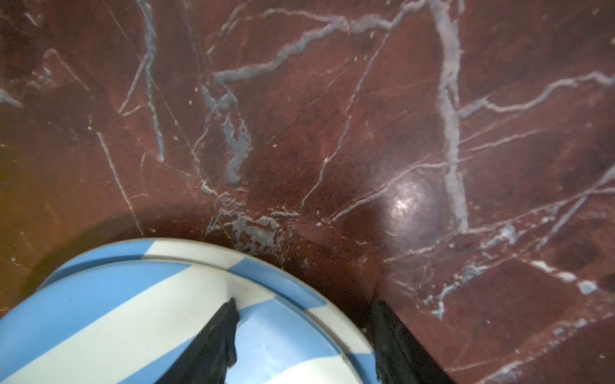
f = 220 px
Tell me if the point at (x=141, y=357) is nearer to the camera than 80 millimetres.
no
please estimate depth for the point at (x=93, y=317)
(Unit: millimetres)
97 millimetres
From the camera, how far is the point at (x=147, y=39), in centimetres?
7.8 centimetres
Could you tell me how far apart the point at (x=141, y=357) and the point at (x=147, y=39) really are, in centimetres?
13.0 centimetres
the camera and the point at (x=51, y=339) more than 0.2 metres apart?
no
